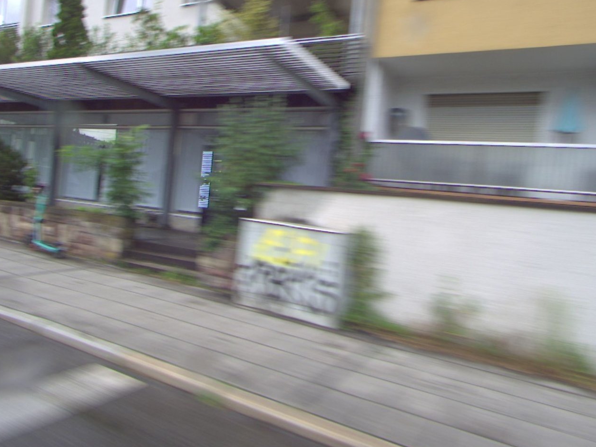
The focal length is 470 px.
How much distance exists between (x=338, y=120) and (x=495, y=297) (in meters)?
5.25

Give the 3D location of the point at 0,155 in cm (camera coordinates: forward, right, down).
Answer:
(967, -618, -136)

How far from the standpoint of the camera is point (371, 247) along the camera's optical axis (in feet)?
19.6

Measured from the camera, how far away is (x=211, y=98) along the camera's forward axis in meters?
11.0

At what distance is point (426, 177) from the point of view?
29.7ft

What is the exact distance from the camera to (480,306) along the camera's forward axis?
540 cm

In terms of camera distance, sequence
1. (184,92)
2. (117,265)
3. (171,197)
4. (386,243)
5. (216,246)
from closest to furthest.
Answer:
1. (386,243)
2. (216,246)
3. (117,265)
4. (184,92)
5. (171,197)

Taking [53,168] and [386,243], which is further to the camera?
[53,168]

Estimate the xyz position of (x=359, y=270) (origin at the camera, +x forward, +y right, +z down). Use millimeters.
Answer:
(5994, 781, 580)

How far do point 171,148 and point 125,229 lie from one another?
12.1ft

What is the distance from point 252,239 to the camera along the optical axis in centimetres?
629

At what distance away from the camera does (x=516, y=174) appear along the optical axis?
326 inches

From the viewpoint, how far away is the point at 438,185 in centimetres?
892

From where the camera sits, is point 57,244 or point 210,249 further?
point 57,244

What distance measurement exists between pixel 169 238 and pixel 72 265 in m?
1.95

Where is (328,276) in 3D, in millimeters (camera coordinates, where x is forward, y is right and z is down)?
(5709, 374, 615)

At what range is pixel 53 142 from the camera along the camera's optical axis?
44.4ft

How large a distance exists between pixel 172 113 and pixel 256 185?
17.4 ft

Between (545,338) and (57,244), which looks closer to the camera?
(545,338)

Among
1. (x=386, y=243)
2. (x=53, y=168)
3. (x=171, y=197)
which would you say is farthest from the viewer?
(x=53, y=168)

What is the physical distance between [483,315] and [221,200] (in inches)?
158

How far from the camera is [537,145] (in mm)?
8089

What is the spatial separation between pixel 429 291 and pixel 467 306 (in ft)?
1.49
